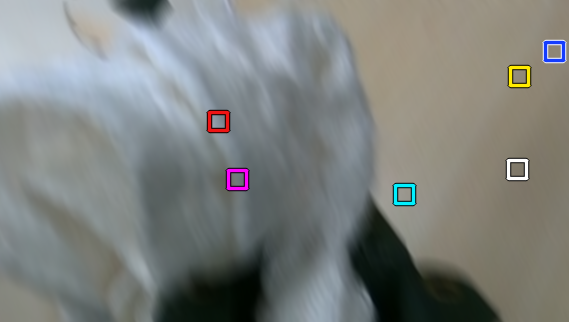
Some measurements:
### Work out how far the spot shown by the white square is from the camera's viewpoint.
About 0.220 m

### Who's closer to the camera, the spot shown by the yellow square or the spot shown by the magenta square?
The spot shown by the magenta square

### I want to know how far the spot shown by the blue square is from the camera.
About 0.261 m

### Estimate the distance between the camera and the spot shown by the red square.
About 0.061 m

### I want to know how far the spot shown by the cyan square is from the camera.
About 0.224 m

